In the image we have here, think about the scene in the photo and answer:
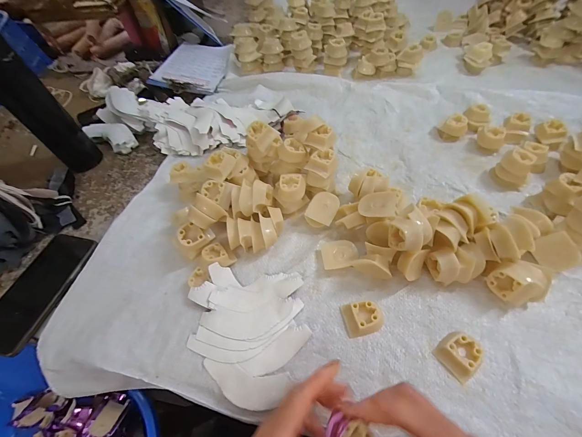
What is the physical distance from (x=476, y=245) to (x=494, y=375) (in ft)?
0.449

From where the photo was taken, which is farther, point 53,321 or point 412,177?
point 412,177

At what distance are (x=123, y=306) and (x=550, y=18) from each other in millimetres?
1039

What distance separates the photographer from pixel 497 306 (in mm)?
317

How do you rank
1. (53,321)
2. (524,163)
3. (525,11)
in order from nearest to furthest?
(53,321) < (524,163) < (525,11)

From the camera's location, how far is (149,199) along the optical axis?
1.467 ft

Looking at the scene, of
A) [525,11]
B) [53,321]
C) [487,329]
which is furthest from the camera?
[525,11]

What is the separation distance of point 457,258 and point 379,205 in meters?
0.107

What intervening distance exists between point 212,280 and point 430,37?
0.756 m

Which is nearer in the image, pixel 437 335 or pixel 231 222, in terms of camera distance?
pixel 437 335

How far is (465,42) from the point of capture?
664mm

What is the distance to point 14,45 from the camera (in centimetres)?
167.5

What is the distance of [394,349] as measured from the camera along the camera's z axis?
11.88 inches

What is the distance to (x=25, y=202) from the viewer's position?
16.55 inches

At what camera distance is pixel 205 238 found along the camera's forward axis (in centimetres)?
35.8

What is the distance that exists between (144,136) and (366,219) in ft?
1.624

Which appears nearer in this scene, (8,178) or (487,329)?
(487,329)

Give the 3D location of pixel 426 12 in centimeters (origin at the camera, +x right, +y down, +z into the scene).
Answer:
(39.9, -60.5, 79.1)

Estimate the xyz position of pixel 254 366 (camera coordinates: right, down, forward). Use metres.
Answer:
(-0.040, 0.165, 0.299)

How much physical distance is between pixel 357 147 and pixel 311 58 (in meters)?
0.266

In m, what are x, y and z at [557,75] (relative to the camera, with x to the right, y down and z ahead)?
(0.565, -0.303, 0.571)

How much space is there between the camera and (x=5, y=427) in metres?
0.498

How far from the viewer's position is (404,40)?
0.616 meters
